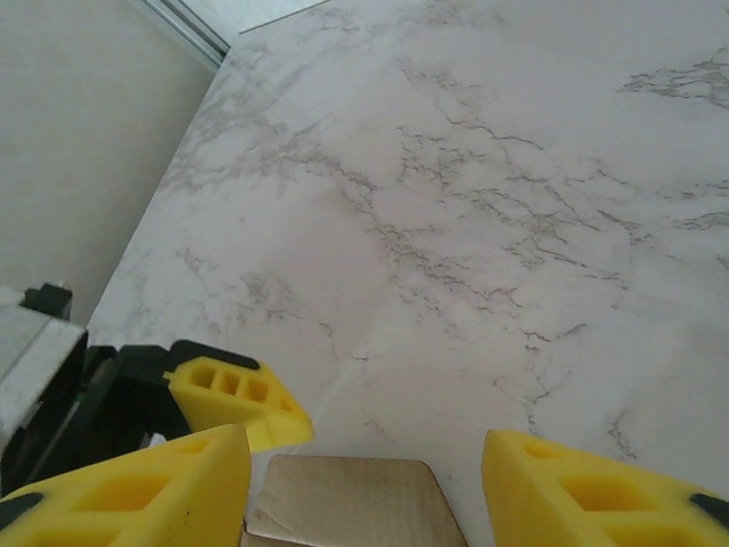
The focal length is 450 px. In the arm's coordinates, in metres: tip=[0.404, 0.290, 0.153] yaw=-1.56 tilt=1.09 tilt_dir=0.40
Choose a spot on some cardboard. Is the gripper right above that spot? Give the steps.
Cardboard: pixel (317, 500)
Spot straight below the gripper: (558, 496)
Gap right in the picture ≈ -0.131 m
Gap up in the picture ≈ 0.002 m
Picture right, in the arm's axes = (cos(yaw), sin(yaw)) = (cos(-1.56), sin(-1.56)) = (0.011, -1.000)
Picture up, in the arm's axes = (-sin(yaw), cos(yaw)) = (1.000, 0.011)
Move = gap right * picture right + gap up * picture up = -0.131 * (0.011, -1.000) + 0.002 * (1.000, 0.011) = (0.001, 0.131) m
New position = tip + move = (0.404, 0.290) + (0.001, 0.131) = (0.405, 0.421) m
Length of the move = sqrt(0.001^2 + 0.131^2) = 0.131 m
Lined up (within 0.02 m)? 0.131 >= 0.02, so no
